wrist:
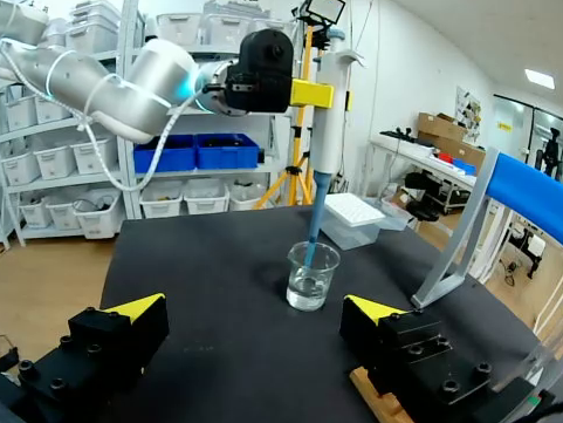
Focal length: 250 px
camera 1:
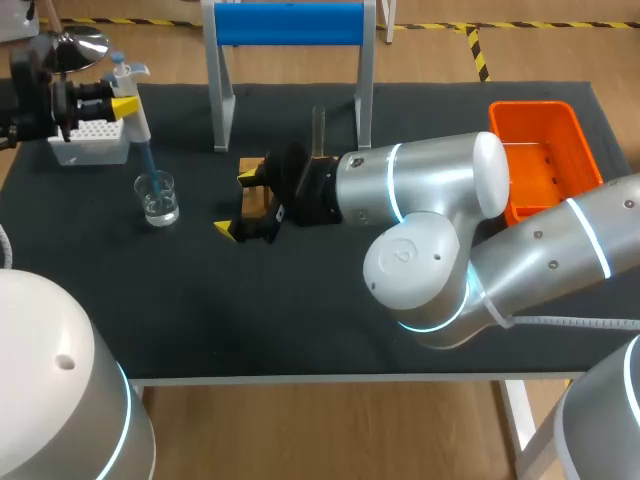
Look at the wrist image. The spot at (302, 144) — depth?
Looks like 2.35 metres.

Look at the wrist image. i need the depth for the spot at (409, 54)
Estimated at 2.41 metres.

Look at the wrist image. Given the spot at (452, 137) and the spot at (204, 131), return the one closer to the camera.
The spot at (204, 131) is closer to the camera.

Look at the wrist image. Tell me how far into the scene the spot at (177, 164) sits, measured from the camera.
I'd estimate 1.48 metres.

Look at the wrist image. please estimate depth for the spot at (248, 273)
Maybe 0.39 metres.

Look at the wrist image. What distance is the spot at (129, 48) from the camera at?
1.06 metres from the camera.

